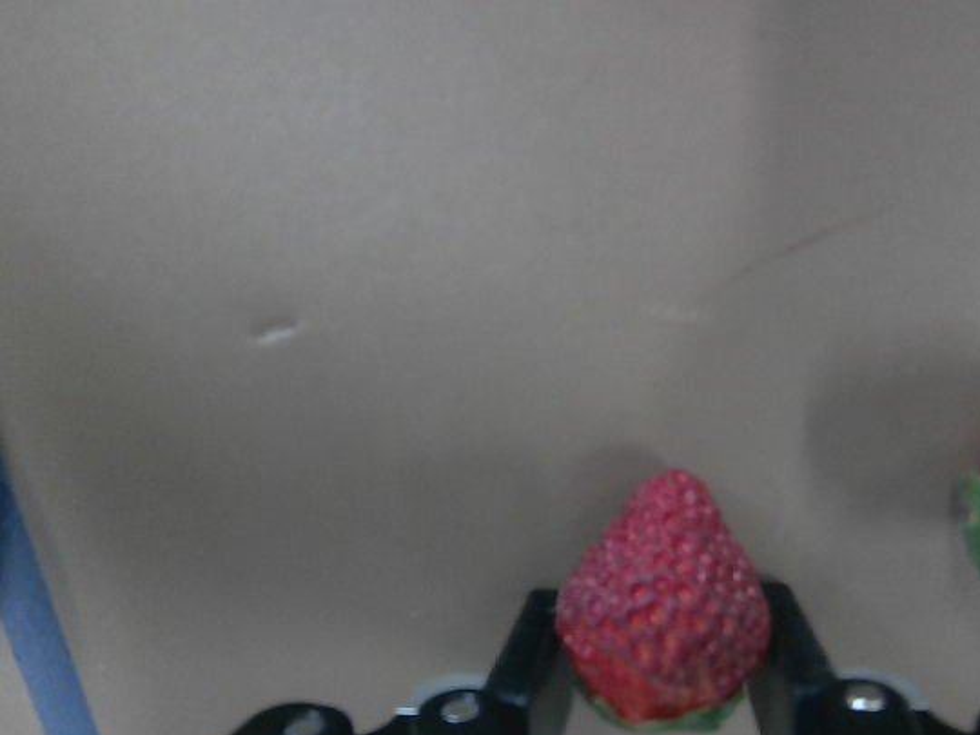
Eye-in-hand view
The breadth of the strawberry at (663, 617) is about 3.1 centimeters.
